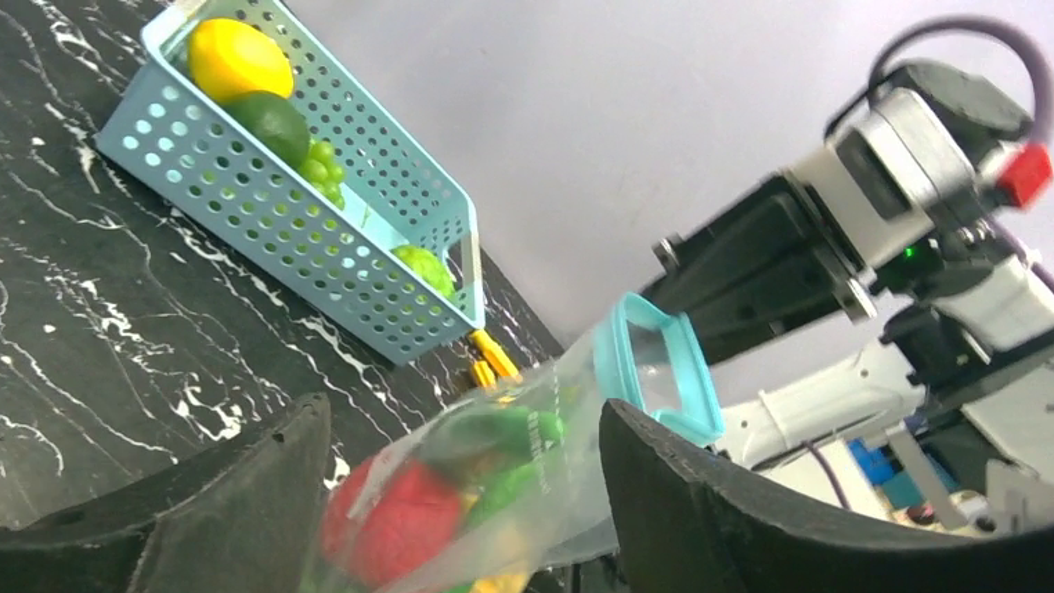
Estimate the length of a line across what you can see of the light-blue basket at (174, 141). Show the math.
True span ≈ 29.3 cm
Opposite edges: (141, 41), (482, 292)
Apparent span = √((482 - 141)² + (292 - 41)²) = 423 px
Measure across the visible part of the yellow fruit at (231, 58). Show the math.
True span ≈ 7.1 cm
Opposite edges: (189, 64), (282, 53)
Apparent span = √((282 - 189)² + (64 - 53)²) = 94 px
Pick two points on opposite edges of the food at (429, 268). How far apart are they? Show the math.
True span ≈ 5.6 cm
Opposite edges: (403, 245), (454, 290)
Apparent span = √((454 - 403)² + (290 - 245)²) = 68 px
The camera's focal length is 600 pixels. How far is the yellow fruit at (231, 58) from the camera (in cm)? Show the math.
Distance from the camera = focal length · true span / apparent span = 600 · 7.1 / 94 = 45.3 cm
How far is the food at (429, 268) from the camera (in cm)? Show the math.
Distance from the camera = focal length · true span / apparent span = 600 · 5.6 / 68 = 49.4 cm
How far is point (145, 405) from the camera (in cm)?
30.6
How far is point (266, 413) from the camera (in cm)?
36.8
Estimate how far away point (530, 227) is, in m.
0.86
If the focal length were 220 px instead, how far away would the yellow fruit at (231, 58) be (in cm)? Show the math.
Distance from the camera = focal length · true span / apparent span = 220 · 7.1 / 94 = 16.6 cm
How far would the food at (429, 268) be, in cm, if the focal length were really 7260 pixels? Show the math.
Distance from the camera = focal length · true span / apparent span = 7260 · 5.6 / 68 = 597.9 cm
